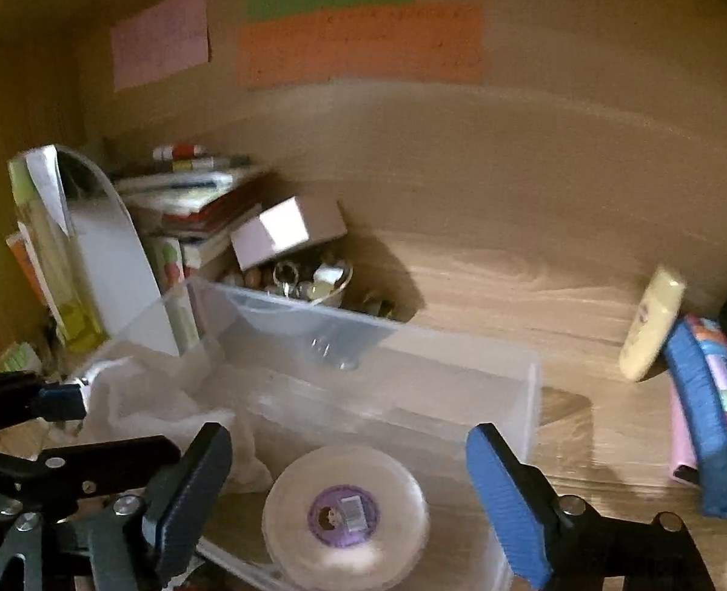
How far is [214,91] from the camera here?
0.994ft

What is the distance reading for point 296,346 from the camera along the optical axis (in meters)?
0.28

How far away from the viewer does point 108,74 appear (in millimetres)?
312

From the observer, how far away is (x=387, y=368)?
0.25 meters

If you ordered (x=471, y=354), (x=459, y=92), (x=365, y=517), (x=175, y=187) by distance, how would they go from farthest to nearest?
(x=175, y=187) → (x=459, y=92) → (x=471, y=354) → (x=365, y=517)

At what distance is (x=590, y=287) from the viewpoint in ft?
0.96

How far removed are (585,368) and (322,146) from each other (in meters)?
0.30

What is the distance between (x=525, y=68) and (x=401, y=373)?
0.795ft

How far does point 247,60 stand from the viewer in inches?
10.98

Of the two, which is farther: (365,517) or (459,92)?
(459,92)

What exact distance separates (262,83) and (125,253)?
18.9 centimetres

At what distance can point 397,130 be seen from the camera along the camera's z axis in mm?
282

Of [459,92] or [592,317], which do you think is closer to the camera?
[459,92]

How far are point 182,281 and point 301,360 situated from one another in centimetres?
11.4

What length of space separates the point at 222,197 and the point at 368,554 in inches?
10.17

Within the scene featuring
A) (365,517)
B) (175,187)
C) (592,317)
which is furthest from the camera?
(592,317)

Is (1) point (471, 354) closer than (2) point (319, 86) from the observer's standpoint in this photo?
Yes

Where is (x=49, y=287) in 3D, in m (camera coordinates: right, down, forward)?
(-0.305, -0.018, 0.272)

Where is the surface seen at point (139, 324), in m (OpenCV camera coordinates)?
(-0.157, 0.017, 0.229)

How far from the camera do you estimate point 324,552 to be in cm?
11.8

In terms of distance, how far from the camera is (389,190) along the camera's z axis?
1.024 feet

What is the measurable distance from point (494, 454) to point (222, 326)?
0.26 meters

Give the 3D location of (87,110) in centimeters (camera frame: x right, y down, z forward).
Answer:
(-34.9, -25.3, 34.3)
